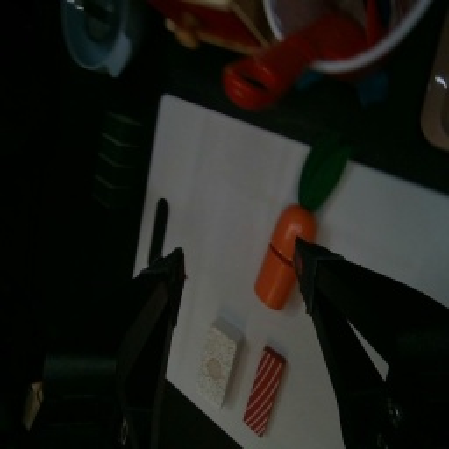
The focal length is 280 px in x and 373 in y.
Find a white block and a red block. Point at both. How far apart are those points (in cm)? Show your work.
White block: at (220, 351), depth ≈ 31.2 cm
Red block: at (265, 390), depth ≈ 29.9 cm
Gap in the image plane ≈ 5.7 cm
Depth gap = 31.2 − 29.9 = 1.3 cm
Total distance = √(gap in the image plane² + depth gap²) = √(5.7² + 1.3²) = 5.8 cm
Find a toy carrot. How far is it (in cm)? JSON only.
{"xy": [281, 256], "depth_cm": 25.9}
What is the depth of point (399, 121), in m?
0.24
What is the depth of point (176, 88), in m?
0.35
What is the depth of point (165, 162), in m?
0.36
